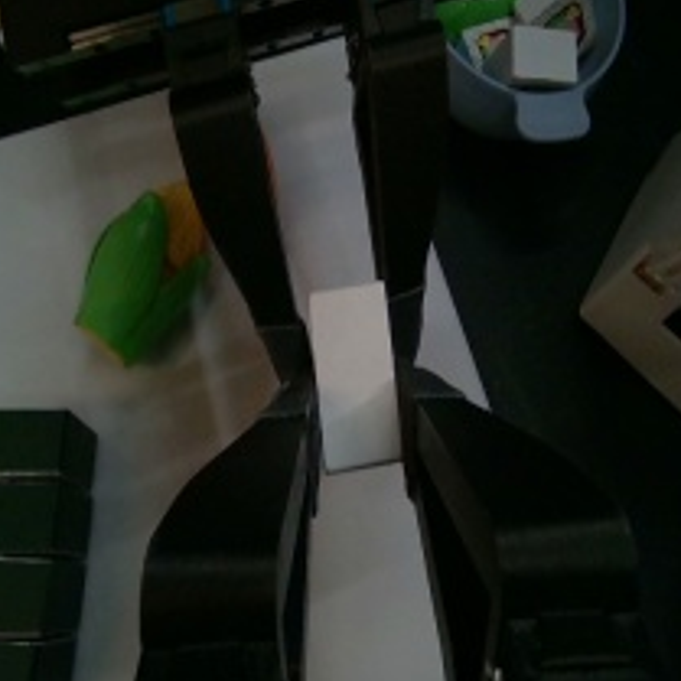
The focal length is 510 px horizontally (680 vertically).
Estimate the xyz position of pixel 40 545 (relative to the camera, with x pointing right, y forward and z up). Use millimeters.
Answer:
(-117, 198, -60)

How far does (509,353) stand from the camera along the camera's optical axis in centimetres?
28.1

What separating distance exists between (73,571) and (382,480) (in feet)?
0.470

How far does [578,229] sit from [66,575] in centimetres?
30.1

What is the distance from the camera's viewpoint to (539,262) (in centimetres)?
29.8

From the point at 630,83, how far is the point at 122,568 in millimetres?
381

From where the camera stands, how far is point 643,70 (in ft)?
1.145

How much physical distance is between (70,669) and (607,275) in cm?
29.0

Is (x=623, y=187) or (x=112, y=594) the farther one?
(x=623, y=187)

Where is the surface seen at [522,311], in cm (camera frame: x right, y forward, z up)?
(10.3, 28.9, 1.2)

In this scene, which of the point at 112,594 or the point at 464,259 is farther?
the point at 464,259

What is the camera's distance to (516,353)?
0.281 metres

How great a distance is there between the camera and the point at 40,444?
0.208 meters

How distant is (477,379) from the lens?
273mm

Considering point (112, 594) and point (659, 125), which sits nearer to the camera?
point (112, 594)

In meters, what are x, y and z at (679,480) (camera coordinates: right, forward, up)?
(0.178, 0.270, -0.055)

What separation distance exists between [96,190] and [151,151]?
35 mm

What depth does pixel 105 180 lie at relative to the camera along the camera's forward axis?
285 millimetres

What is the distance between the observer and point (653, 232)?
0.230 m

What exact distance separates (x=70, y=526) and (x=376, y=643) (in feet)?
0.463

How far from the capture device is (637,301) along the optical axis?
9.78 inches
